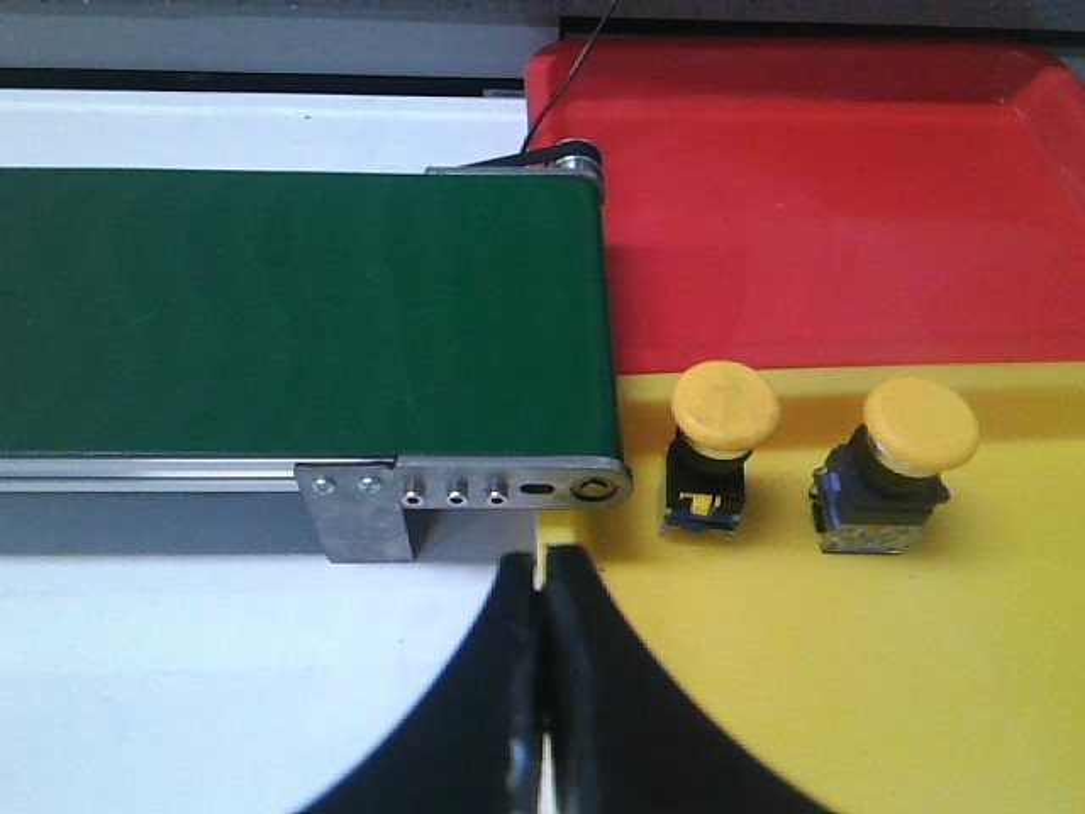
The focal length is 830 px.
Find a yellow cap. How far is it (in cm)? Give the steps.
Pixel: (918, 419)
Endpoints: (867, 425), (977, 425)
Apparent span = 977 − 867 = 110 px
Physical span ≈ 3.6 cm
Depth = focal length × physical span / apparent span = 830 × 3.6 / 110 = 27.2 cm
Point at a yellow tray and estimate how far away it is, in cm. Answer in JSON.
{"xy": [909, 682], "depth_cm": 30.4}
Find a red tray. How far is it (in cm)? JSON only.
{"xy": [826, 202], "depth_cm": 46.8}
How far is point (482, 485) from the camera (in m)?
0.284
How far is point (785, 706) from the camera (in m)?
0.298
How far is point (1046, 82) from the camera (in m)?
0.494
